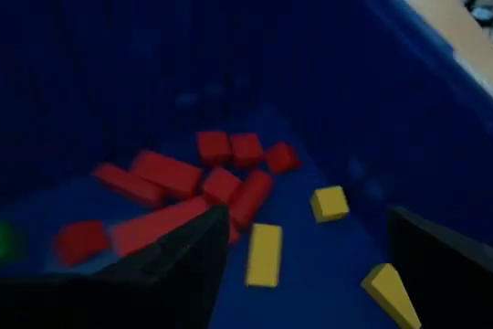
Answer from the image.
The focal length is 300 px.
- If this photo were printed across a two-page spread, which page would the yellow cube at (329,200) be on, left or right?
= right
- If the camera had to dodge the yellow cube at (329,200), which way should it dodge, left or right?
= left
